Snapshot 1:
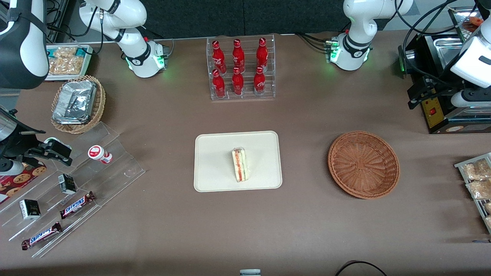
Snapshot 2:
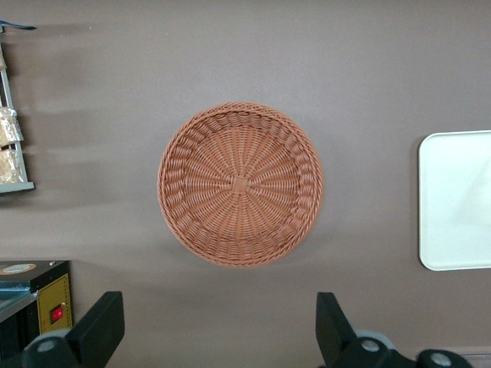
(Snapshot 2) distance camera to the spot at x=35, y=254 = 65.5 cm.
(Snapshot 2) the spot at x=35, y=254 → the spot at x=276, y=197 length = 49.6 cm.
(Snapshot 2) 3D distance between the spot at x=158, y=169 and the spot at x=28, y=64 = 31.8 cm.
